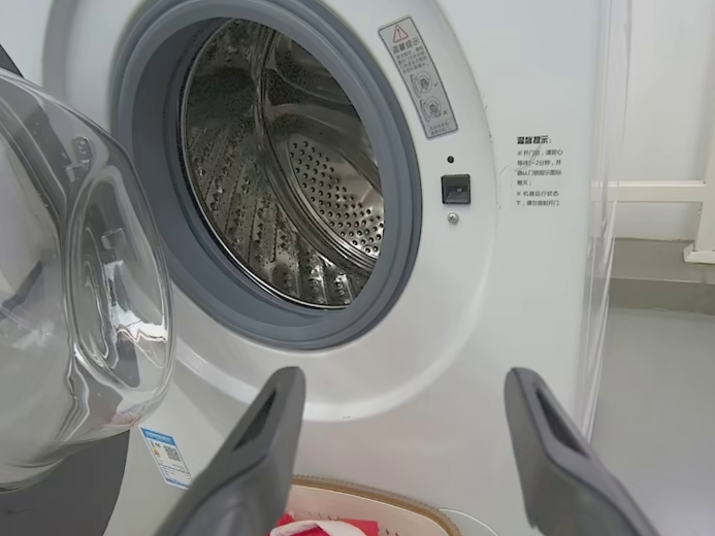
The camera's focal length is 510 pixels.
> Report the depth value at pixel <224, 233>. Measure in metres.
Roughly 0.633 m from the viewpoint.
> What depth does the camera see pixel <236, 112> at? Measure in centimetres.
Roughly 70.6 cm from the viewpoint.
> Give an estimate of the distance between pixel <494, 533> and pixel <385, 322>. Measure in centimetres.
Roughly 23.9 cm.
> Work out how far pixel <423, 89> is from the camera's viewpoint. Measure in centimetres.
About 36.0 cm.
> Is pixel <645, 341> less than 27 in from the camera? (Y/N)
N
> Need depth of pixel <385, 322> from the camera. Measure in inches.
Maybe 18.1 in.
